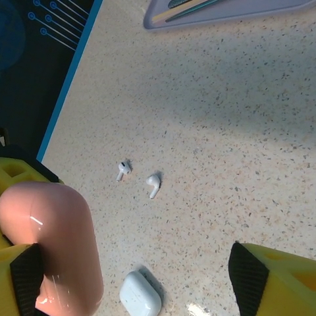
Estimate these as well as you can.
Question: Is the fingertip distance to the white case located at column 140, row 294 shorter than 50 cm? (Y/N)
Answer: Y.

